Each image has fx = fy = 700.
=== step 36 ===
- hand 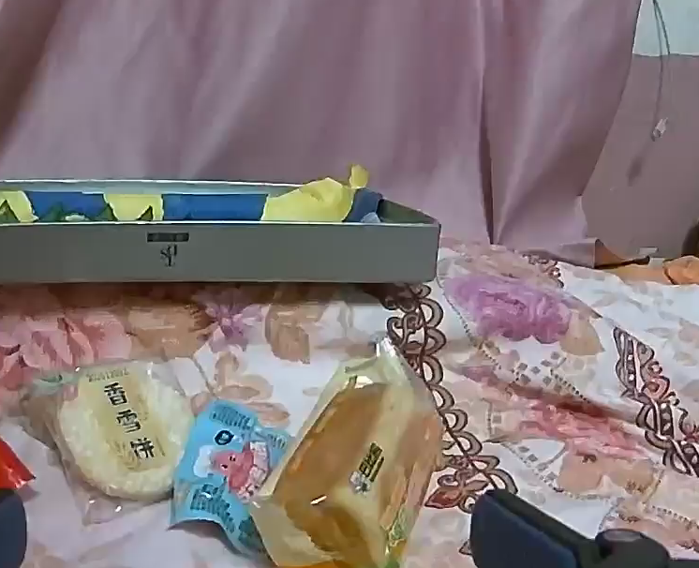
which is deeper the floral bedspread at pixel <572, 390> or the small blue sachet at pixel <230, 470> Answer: floral bedspread
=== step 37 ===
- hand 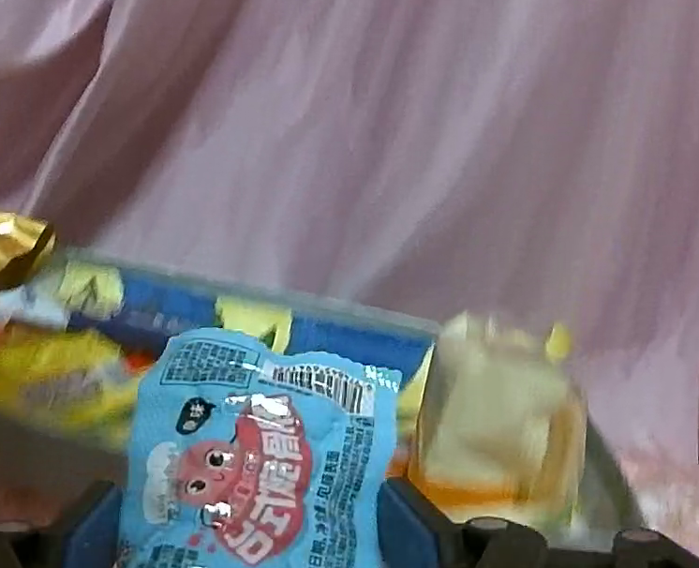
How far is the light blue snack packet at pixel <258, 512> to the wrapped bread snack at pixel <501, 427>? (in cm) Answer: 8.8
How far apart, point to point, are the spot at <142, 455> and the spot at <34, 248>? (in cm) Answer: 9.5
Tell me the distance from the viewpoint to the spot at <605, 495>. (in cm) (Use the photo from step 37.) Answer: 26.7
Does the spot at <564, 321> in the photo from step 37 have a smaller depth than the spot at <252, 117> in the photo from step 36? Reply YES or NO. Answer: YES
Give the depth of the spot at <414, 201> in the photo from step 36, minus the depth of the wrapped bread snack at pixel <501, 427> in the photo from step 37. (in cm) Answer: 60.1
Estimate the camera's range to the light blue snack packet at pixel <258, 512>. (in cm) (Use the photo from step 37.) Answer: 12.6
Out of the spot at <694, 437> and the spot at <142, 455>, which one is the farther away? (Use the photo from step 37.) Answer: spot at <694, 437>
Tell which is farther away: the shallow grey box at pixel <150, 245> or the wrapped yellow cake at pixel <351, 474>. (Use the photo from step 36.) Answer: shallow grey box
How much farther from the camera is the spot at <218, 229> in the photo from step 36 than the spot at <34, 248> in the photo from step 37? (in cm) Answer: 18.2
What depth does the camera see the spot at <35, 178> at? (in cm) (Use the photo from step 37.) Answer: 46.7
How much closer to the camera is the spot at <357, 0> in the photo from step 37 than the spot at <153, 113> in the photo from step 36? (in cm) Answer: 11.9
